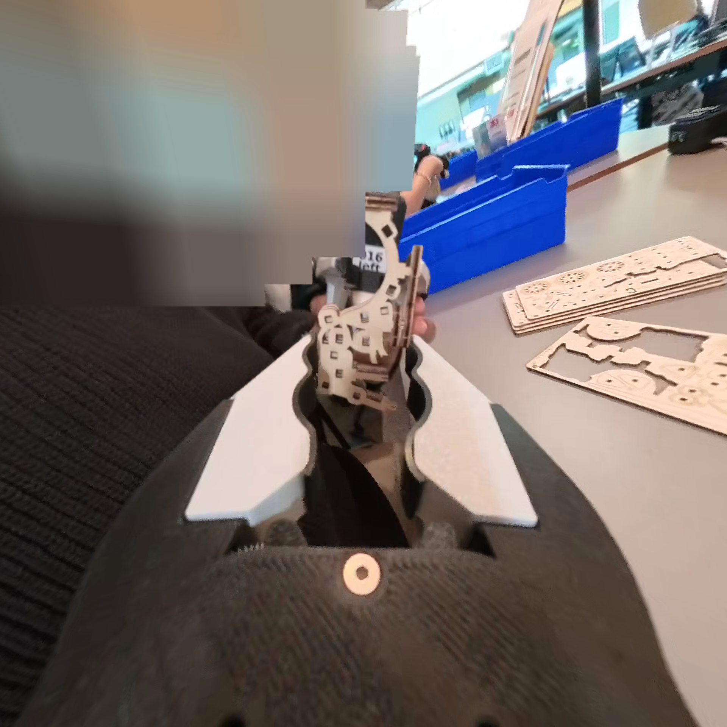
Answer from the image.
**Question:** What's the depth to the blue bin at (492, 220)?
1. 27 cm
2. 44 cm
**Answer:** 2. 44 cm

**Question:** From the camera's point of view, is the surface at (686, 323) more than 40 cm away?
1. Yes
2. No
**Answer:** 2. No

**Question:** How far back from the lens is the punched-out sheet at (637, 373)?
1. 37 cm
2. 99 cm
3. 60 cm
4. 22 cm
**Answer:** 4. 22 cm

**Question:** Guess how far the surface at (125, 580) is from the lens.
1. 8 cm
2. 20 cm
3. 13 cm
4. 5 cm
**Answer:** 4. 5 cm

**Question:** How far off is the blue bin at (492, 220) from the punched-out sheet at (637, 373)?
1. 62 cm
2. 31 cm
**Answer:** 2. 31 cm

